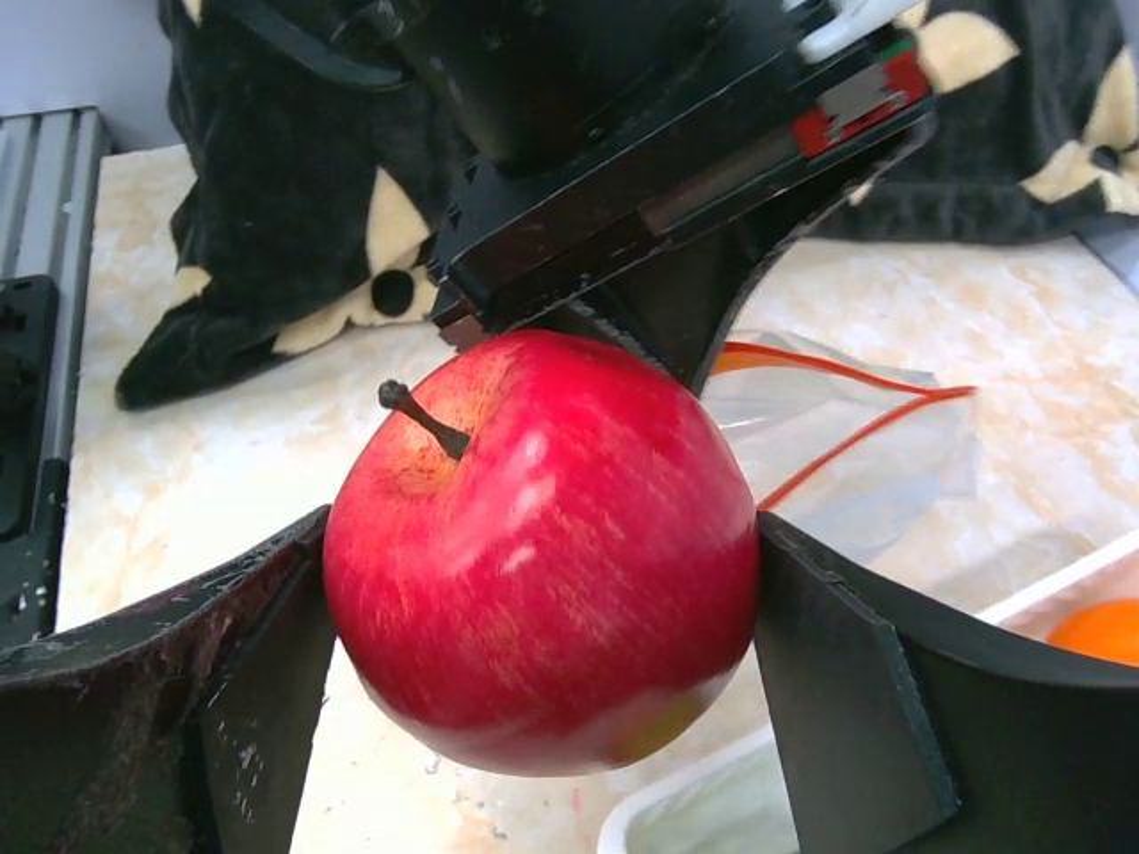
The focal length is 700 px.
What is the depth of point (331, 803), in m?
0.300
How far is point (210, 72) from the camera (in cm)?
37.9
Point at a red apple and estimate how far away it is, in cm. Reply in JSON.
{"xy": [543, 591], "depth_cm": 9.9}
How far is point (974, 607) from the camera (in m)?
0.358
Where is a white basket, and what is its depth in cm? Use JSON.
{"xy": [725, 805], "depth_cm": 29.9}
